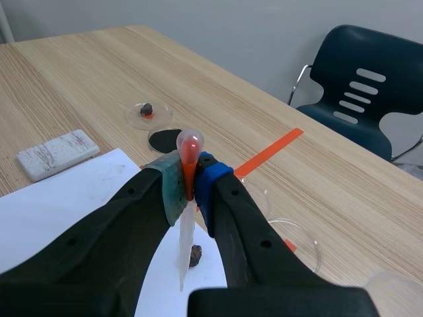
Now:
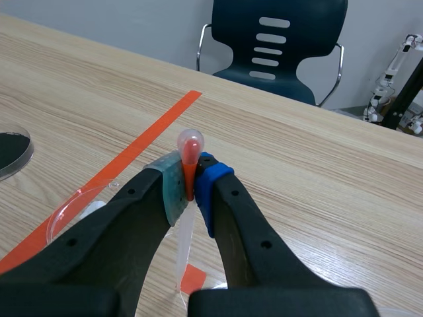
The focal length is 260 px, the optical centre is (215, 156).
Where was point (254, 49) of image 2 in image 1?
[345, 93]
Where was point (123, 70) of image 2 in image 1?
[249, 101]
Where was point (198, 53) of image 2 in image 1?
[294, 87]
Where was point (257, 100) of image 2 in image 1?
[344, 147]
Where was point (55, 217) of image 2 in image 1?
hidden
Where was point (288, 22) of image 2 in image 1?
[384, 78]
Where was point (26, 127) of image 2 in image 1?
[190, 128]
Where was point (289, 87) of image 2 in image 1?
[369, 134]
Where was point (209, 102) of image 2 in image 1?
[308, 140]
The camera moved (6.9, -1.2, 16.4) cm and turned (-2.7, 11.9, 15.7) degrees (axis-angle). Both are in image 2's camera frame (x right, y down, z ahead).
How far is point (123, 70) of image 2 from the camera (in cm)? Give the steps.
Same point in image 1: (249, 101)
Lens distortion: small
With the camera's turn undone = (249, 101) rotated by (2.7, -11.9, -15.7) degrees = (177, 88)
Disparity in x = 177 - 123 = 54 px
Pixels from centre = 177 - 215 = -38 px
Depth = (focal length · move right - pixels from centre · move ahead) / disparity = (260 · 6.9 - (-38) · 16.4) / 54 = (1794 - (-623.2)) / 54 = 2417.2 / 54 = 44.8 cm
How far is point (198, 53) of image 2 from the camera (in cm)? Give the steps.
Same point in image 1: (294, 87)
Lens distortion: small
With the camera's turn undone = (294, 87) rotated by (2.7, -11.9, -15.7) degrees = (217, 65)
Disparity in x = 217 - 198 = 19 px
Pixels from centre = 217 - 215 = 2 px
Depth = (focal length · move right - pixels from centre · move ahead) / disparity = (260 · 6.9 - 2 · 16.4) / 19 = (1794 - 32.8) / 19 = 1761.2 / 19 = 92.7 cm
